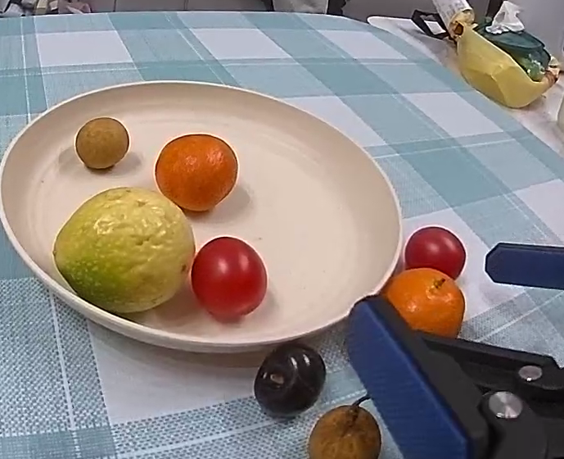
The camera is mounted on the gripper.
> Where in the image do you see the yellow-green guava, and how far from the camera (in metres)?
[124, 249], 0.17 m
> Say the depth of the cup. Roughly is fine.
Not found
> If you measured straight from the point at [125, 77] to the point at [209, 314] with a ruler, what would you get? Roughly is fine.
0.23 m
> At which pixel can you see a cream plate, and how far away, in metres?
[323, 208], 0.28 m
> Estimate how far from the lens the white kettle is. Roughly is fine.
No white kettle in view
> Where in the image do you see a small brown longan, and how far from the camera (in metres)?
[102, 143], 0.24 m
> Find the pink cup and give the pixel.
Not in the image
> Find a red tomato and give the pixel.
[229, 278]
